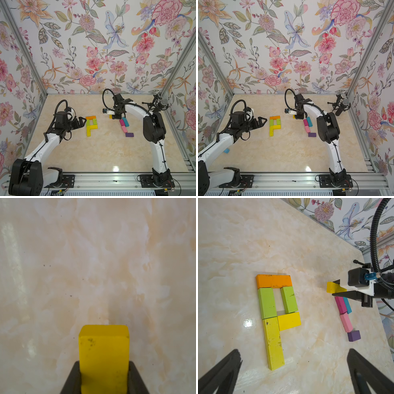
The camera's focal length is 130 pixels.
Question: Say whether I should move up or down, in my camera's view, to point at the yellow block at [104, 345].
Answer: Up

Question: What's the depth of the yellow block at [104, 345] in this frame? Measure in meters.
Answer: Approximately 0.073 m

